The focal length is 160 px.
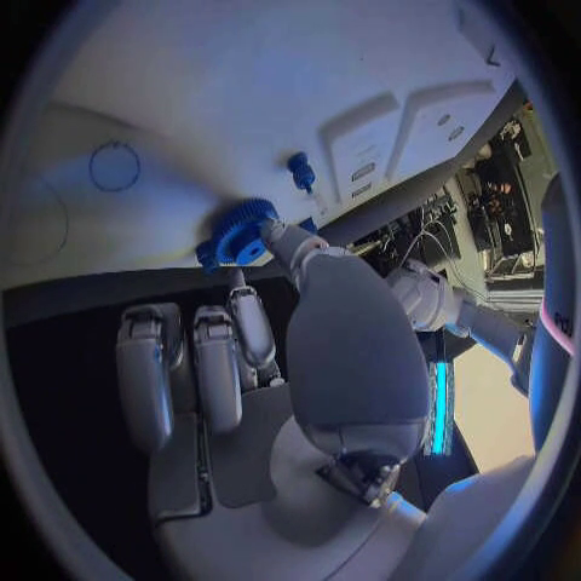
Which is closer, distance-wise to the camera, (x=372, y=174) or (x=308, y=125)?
(x=308, y=125)

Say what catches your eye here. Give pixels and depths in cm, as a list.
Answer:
- gear [236, 234]: 12.1 cm

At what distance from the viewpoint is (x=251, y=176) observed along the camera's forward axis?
0.09m

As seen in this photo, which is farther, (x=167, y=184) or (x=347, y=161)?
(x=347, y=161)

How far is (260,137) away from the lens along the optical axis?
68 mm

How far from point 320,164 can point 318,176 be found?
0.048 ft

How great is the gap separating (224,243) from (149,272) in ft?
0.30

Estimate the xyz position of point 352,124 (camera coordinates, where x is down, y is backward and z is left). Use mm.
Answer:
(-79, -72, -39)

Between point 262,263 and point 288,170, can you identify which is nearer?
point 288,170

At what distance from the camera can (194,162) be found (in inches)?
2.48

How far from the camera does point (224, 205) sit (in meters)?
0.11

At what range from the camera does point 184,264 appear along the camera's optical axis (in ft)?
0.50

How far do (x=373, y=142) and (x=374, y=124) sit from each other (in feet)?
0.06

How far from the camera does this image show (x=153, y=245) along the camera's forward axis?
97mm

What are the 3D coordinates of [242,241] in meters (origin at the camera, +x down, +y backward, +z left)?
(-0.031, -0.124, 0.034)

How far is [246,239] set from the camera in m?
0.12

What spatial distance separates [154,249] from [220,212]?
0.194 ft

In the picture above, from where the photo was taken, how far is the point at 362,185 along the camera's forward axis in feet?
0.49
